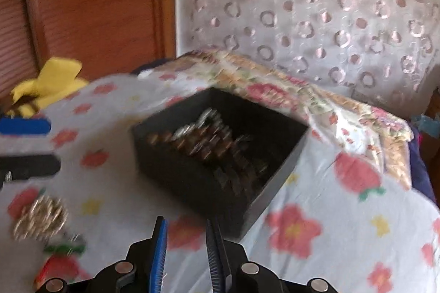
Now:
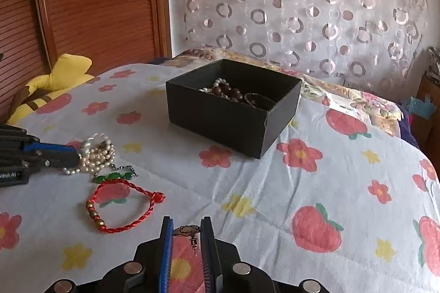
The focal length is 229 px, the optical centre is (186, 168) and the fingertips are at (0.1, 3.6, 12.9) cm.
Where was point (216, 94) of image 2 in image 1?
[198, 139]
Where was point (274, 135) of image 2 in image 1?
[264, 204]
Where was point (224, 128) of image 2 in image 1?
[197, 199]
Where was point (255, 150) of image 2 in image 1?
[233, 228]
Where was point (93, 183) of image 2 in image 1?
[43, 254]
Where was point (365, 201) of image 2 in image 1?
out of view
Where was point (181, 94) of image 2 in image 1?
[148, 151]
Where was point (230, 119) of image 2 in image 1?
[204, 192]
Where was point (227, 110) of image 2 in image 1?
[200, 184]
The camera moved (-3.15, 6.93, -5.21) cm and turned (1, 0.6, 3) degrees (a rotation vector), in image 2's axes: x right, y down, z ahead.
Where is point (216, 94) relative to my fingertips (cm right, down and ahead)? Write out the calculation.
Match in image 1: (198, 139)
Lens distortion: small
Corrected for the turn = (198, 139) rotated by (-1, -0.6, -3) degrees = (194, 143)
Parallax in y = 143 − 94 = 49 px
Pixels from centre = 143 − 168 = -25 px
Depth = (focal length × move down − pixels from centre × move ahead) ÷ parallax = (229 × 6.93 − (-25) × (-5.21)) ÷ 49 = (1586.97 − 130.25) ÷ 49 = 1456.72 ÷ 49 = 29.7 cm
Right of the camera ≈ 4.1 cm
Down from the camera ≈ -10.1 cm
Offset = (right, down, depth) − fingertips = (4.1, -10.1, 29.7) − (0.1, 3.6, 12.9) = (4.0, -13.7, 16.8) cm
Between the fingers? no
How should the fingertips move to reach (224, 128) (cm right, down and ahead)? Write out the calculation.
Match in image 1: (197, 199)
Lens distortion: small
Corrected for the turn = (197, 199) rotated by (-1, -0.6, -3) degrees = (196, 203)
Parallax in y = 203 − 128 = 75 px
Pixels from centre = 203 − 168 = 35 px
Depth = (focal length × move down − pixels from centre × move ahead) ÷ parallax = (229 × 6.93 − 35 × (-5.21)) ÷ 75 = (1586.97 − (-182.35)) ÷ 75 = 1769.32 ÷ 75 = 23.6 cm
Right of the camera = (x − centre x) × depth ÷ focal length = (224 − 186) × 23.6 ÷ 229 = 3.9 cm
Down from the camera = (y − centre y) × depth ÷ focal length = (128 − 168) × 23.6 ÷ 229 = -4.1 cm
Offset = (right, down, depth) − fingertips = (3.9, -4.1, 23.6) − (0.1, 3.6, 12.9) = (3.8, -7.7, 10.7) cm
Between the fingers? no
